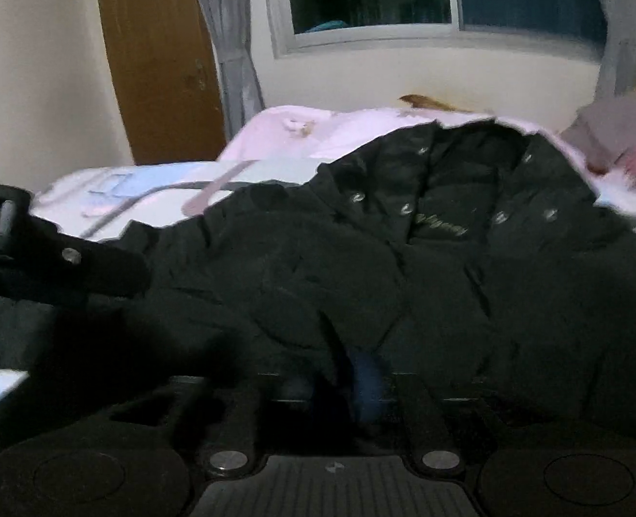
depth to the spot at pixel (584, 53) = 1086 millimetres
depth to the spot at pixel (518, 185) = 273 millimetres
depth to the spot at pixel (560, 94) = 1220 millimetres
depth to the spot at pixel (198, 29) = 1463 millimetres
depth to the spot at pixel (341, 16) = 1398 millimetres
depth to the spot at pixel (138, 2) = 1453 millimetres
